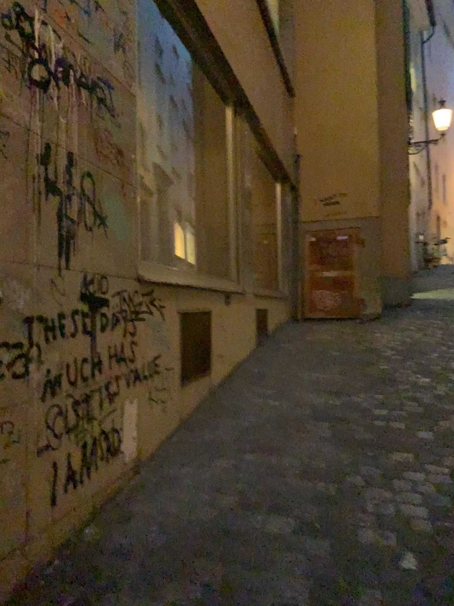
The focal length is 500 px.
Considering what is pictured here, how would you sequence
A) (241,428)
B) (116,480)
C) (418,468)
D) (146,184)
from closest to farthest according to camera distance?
(116,480) → (418,468) → (146,184) → (241,428)

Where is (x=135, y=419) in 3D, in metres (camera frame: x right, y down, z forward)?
(-0.39, 0.52, 2.15)

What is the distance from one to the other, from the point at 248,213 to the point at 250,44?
1.41 metres

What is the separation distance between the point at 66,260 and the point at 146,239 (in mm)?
698

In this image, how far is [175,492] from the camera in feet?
6.61

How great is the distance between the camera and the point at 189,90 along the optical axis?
3.76 metres

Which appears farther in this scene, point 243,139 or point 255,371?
point 243,139

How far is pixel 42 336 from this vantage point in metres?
1.54

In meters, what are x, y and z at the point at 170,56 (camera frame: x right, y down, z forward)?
(-0.37, -1.59, 3.34)

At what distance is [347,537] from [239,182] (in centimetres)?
319

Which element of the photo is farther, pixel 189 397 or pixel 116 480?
pixel 189 397

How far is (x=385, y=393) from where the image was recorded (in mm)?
3234

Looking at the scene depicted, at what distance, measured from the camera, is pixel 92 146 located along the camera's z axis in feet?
6.09

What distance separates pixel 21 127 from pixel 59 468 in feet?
3.45

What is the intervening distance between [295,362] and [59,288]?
2.81 meters

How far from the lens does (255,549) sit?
162 centimetres

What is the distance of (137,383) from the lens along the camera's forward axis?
2.18 metres

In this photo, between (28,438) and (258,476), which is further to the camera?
(258,476)

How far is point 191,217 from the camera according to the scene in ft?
12.5

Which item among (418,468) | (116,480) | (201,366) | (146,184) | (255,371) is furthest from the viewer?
(255,371)

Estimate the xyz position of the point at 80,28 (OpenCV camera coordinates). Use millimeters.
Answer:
(-517, -950, 1791)

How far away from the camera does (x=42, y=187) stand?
156cm

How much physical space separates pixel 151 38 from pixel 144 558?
2.76 meters
